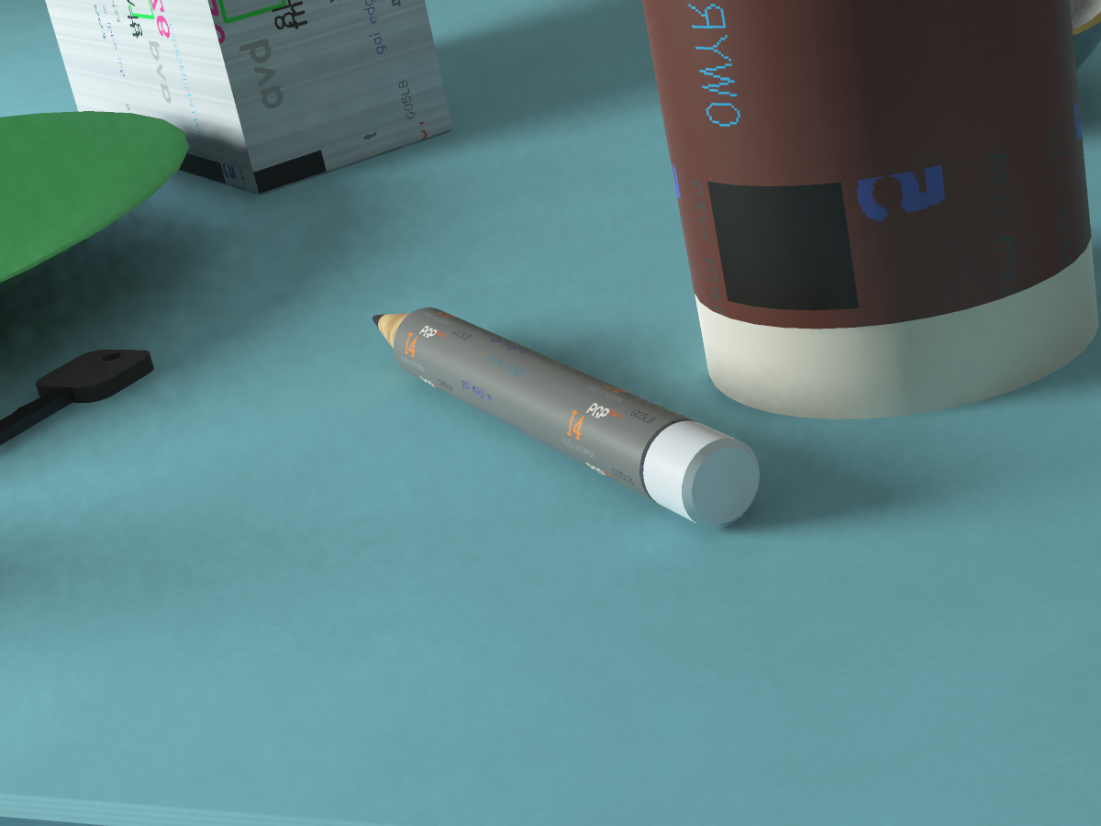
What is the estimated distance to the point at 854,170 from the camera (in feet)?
0.87

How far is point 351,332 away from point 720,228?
110 mm

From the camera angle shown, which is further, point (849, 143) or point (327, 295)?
point (327, 295)

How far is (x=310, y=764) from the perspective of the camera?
219 mm

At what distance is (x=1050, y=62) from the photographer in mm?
269

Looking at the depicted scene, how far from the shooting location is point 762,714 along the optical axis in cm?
20.9

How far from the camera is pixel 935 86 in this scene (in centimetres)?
25.9

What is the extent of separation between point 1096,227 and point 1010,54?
8.6 centimetres

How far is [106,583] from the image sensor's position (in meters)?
0.28

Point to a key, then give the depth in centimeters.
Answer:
[79,385], 36.0 centimeters

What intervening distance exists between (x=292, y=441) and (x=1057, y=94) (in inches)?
5.46

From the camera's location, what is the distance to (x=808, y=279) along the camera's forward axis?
0.898 feet

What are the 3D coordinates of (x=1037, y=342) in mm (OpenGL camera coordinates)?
(74, 11, -278)

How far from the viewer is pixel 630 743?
20.9cm

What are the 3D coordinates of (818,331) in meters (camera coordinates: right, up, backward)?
(0.040, 0.012, -0.277)

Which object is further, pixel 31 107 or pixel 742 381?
pixel 31 107

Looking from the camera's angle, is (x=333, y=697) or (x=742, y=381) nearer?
(x=333, y=697)

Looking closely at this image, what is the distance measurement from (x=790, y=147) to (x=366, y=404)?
0.10 meters
